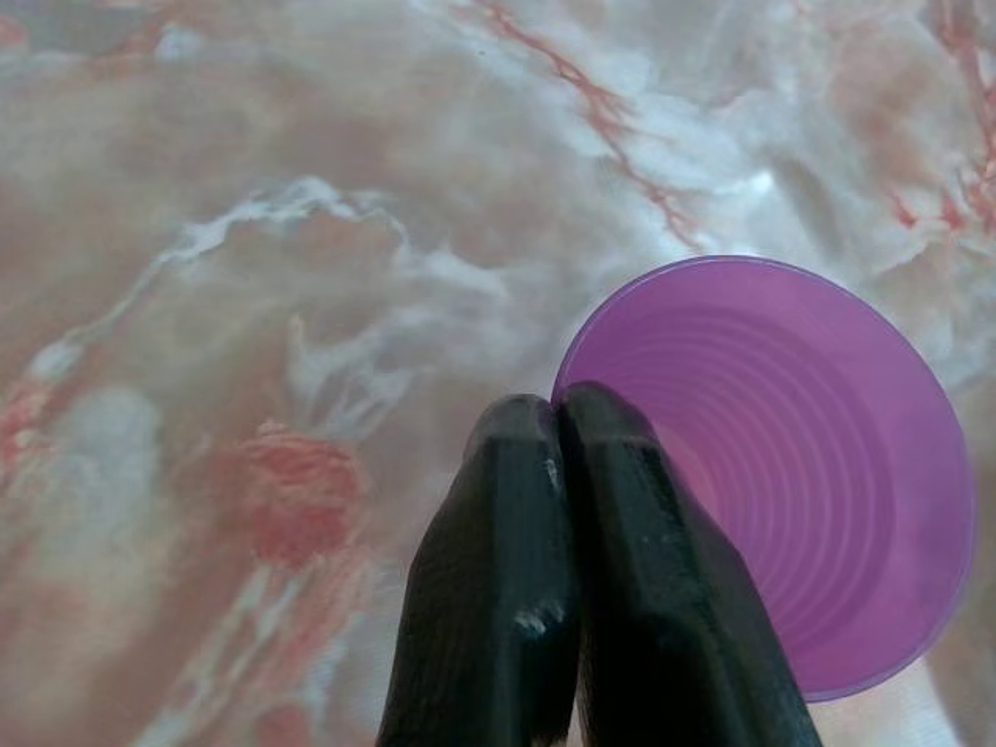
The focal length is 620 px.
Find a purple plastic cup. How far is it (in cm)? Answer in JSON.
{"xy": [803, 420], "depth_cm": 14.7}
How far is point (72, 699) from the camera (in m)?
0.151
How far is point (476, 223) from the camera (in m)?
0.229
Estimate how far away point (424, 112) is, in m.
0.250
